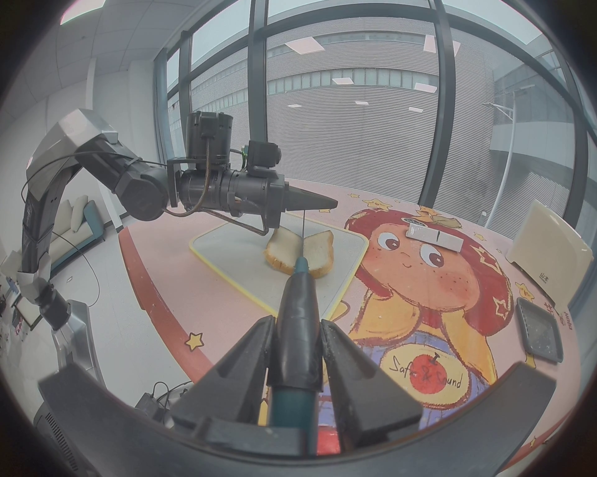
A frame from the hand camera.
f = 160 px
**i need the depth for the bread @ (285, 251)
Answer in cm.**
Approx. 21.2 cm.

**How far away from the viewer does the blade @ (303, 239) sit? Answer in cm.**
Approx. 24.9 cm.

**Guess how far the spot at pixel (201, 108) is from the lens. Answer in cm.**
Approx. 160.8 cm.

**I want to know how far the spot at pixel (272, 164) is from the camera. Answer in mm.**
Approx. 189 mm.

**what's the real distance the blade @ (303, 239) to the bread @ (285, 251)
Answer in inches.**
Approx. 1.9 in.

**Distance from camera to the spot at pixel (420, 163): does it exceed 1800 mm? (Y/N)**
N.

